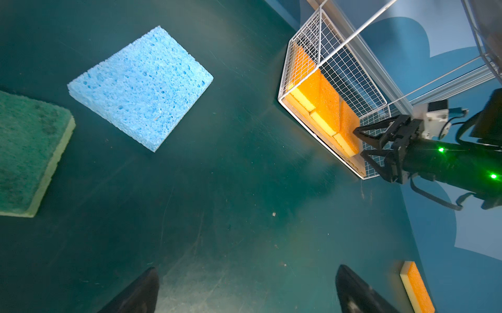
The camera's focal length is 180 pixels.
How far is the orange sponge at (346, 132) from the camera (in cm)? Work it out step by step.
Actual span ≈ 12.0 cm
Endpoints: (344, 100), (349, 156)
Span in the image = sqrt((349 - 344)^2 + (156 - 100)^2) = 56 px
Distance = focal length * actual span / span in the image = 180 * 12.0 / 56 = 38.6 cm
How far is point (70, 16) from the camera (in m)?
0.158
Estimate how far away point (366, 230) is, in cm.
37.1
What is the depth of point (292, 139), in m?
0.303
